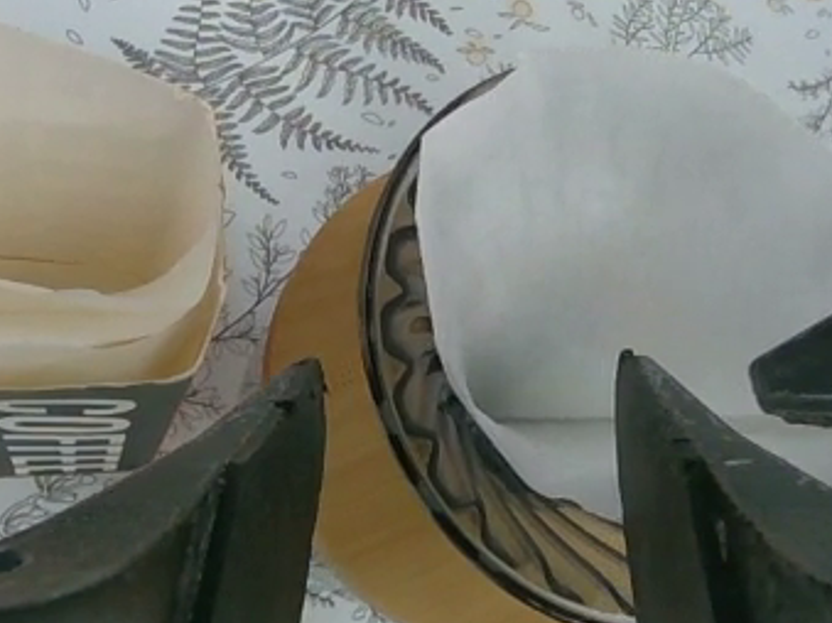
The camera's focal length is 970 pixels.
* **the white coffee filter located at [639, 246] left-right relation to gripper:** right
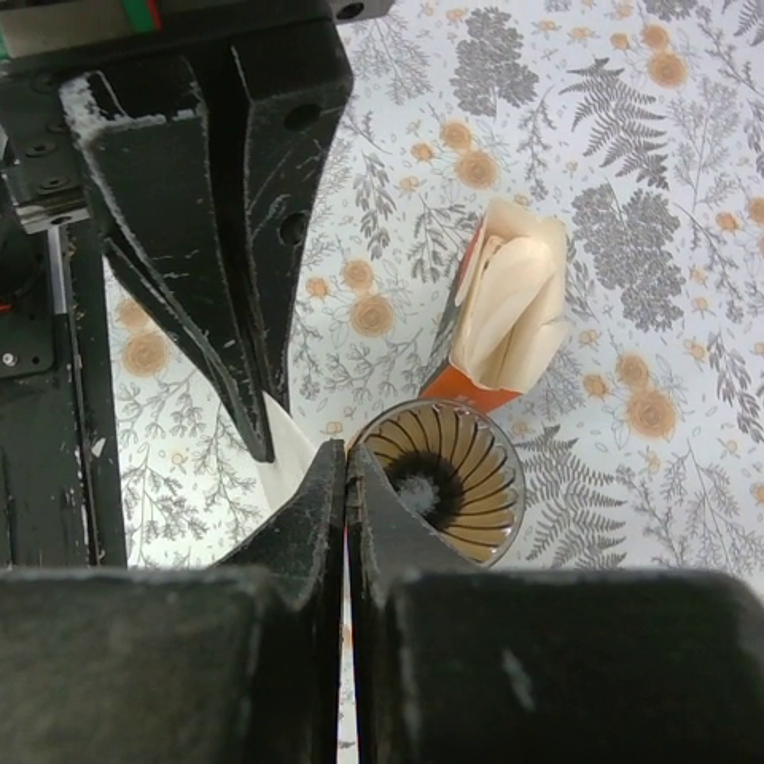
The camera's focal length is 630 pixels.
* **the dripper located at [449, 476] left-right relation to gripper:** right
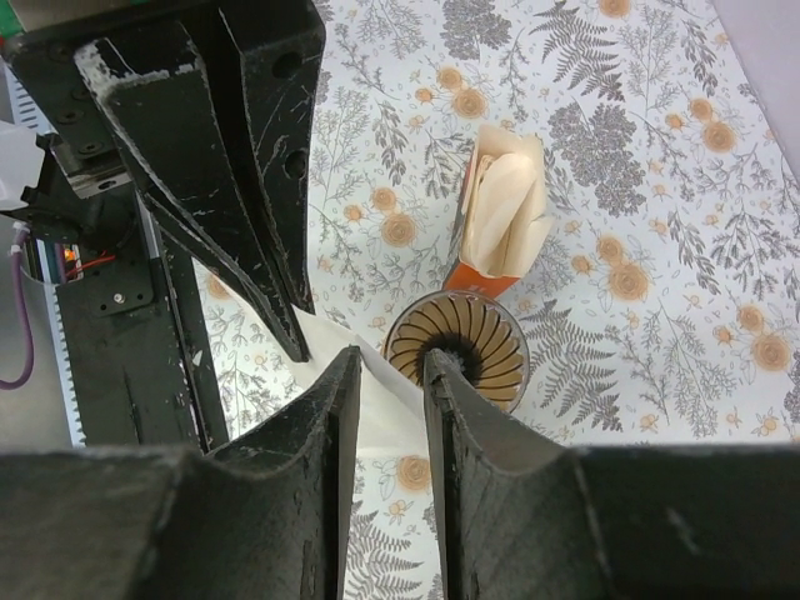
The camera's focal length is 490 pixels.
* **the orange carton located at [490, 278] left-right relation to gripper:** right
